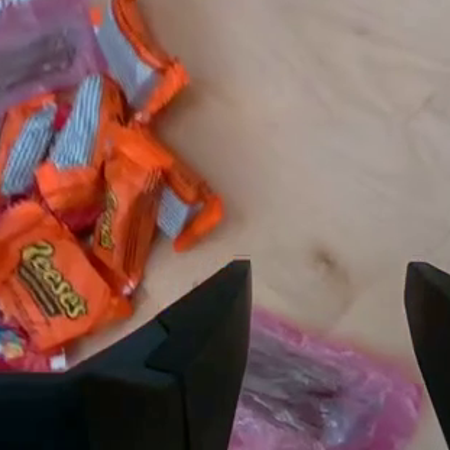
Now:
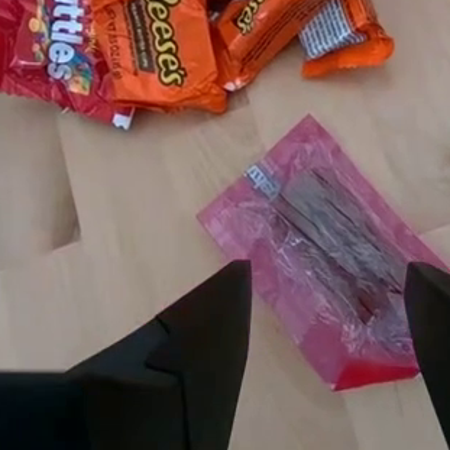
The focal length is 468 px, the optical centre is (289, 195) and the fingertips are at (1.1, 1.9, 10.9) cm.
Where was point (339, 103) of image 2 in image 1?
[215, 258]
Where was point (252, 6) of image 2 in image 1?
[106, 229]
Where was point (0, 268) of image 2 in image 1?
out of view
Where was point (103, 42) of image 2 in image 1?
[13, 311]
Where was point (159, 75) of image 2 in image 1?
[67, 313]
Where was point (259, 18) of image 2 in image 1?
[115, 234]
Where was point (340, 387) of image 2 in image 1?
out of view
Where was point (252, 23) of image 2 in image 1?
[112, 241]
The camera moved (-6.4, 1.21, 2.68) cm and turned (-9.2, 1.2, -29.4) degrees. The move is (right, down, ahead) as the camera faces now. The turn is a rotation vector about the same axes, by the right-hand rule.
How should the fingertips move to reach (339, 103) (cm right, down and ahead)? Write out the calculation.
Same point in image 1: (215, 258)
Lens distortion: small
Corrected for the turn = (215, 258) rotated by (9.2, -1.2, 29.4) degrees = (203, 139)
Disparity in x = 203 - 339 = -136 px
Pixels from centre = 203 - 289 = -86 px
Depth = (focal length * move right - pixels from centre * move ahead) / disparity = (468 * (-6.4) - (-86) * 2.68) / (-136) = (-2995.2 - (-230.48)) / (-136) = -2764.72 / (-136) = 20.3 cm
Right of the camera = (x - centre x) * depth / focal length = (339 - 289) * 20.3 / 468 = 2.2 cm
Down from the camera = (y - centre y) * depth / focal length = (103 - 195) * 20.3 / 468 = -4.0 cm
Offset = (right, down, depth) - fingertips = (2.2, -4.0, 20.3) - (1.1, 1.9, 10.9) = (1.1, -5.9, 9.4) cm
Between the fingers? no
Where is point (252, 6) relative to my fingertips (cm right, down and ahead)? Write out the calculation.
Same point in image 1: (106, 229)
Lens distortion: small
Corrected for the turn = (106, 229) rotated by (9.2, -1.2, 29.4) degrees = (118, 58)
Disparity in x = 118 - 252 = -134 px
Pixels from centre = 118 - 289 = -171 px
Depth = (focal length * move right - pixels from centre * move ahead) / disparity = (468 * (-6.4) - (-171) * 2.68) / (-134) = (-2995.2 - (-458.28)) / (-134) = -2536.92 / (-134) = 18.9 cm
Right of the camera = (x - centre x) * depth / focal length = (252 - 289) * 18.9 / 468 = -1.5 cm
Down from the camera = (y - centre y) * depth / focal length = (6 - 195) * 18.9 / 468 = -7.6 cm
Offset = (right, down, depth) - fingertips = (-1.5, -7.6, 18.9) - (1.1, 1.9, 10.9) = (-2.6, -9.5, 8.0) cm
Between the fingers? no
